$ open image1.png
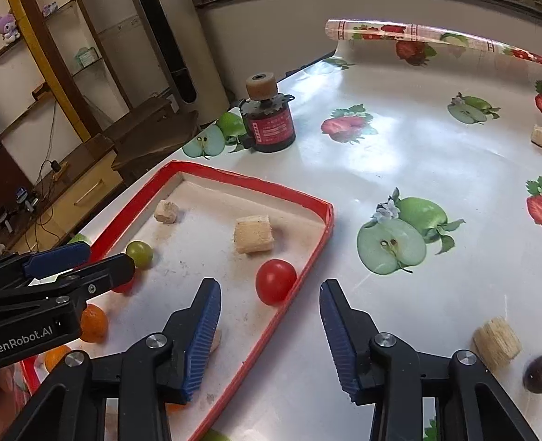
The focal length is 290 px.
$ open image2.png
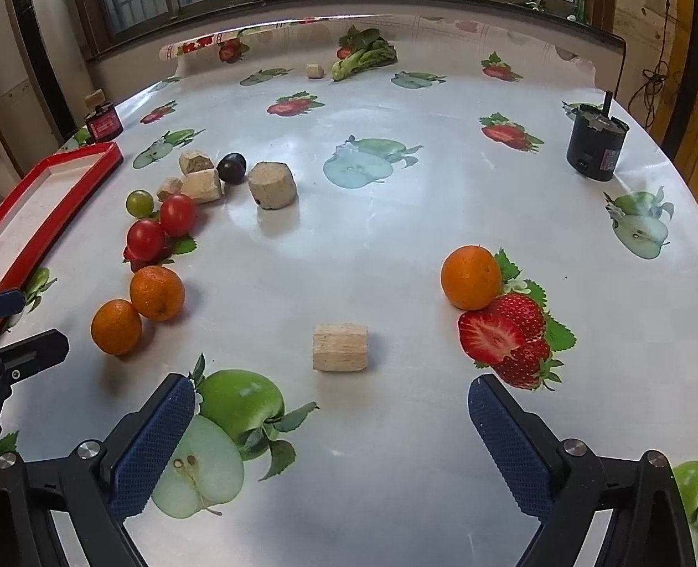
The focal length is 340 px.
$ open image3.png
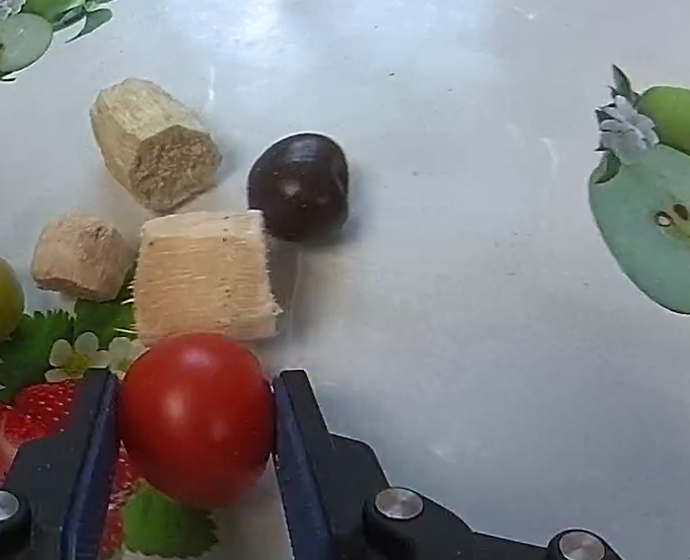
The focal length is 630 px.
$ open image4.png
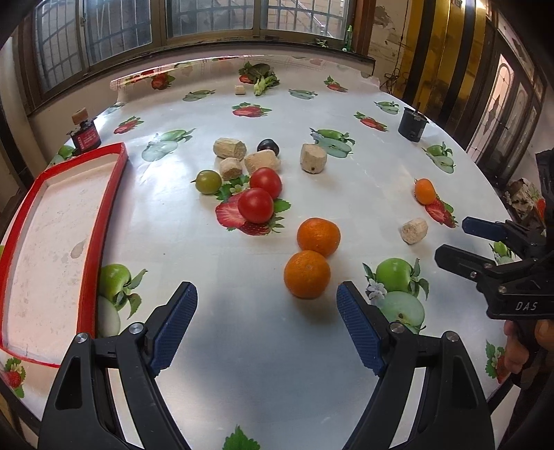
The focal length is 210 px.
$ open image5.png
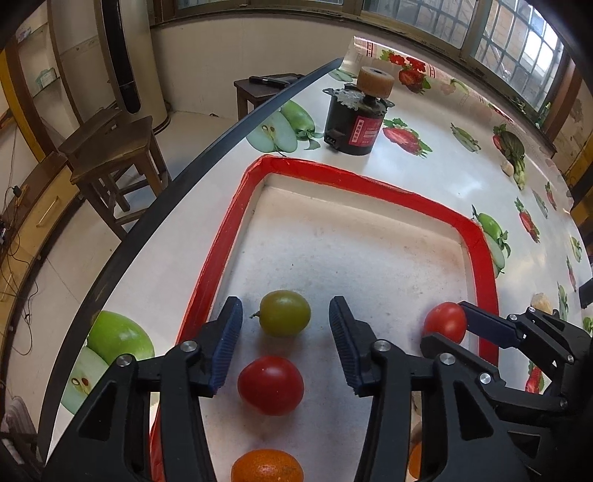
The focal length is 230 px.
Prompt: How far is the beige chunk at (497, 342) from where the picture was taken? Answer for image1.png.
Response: 5.0 inches

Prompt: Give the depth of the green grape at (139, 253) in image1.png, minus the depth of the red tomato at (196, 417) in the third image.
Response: 5.7 inches

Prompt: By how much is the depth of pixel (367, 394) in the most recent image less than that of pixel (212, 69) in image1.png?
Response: 66.9 inches

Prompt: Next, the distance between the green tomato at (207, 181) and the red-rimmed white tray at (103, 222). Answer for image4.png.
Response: 4.8 inches

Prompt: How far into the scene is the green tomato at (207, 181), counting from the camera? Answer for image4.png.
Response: 8.3 inches

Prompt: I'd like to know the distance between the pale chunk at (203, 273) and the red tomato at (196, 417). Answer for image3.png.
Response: 1.5 inches

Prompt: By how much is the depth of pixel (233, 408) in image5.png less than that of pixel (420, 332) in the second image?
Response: 3.2 inches

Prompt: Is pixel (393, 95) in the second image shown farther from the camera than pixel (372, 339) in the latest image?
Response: Yes

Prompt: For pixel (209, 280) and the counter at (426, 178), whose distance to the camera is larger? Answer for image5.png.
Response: The counter at (426, 178)

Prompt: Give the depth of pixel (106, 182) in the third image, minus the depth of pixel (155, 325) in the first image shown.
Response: -1.6 inches

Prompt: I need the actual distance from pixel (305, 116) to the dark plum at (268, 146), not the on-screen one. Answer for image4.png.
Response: 7.1 inches

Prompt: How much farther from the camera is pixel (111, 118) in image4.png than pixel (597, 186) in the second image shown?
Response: 4.9 inches

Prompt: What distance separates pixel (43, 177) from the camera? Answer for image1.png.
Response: 60.9 inches

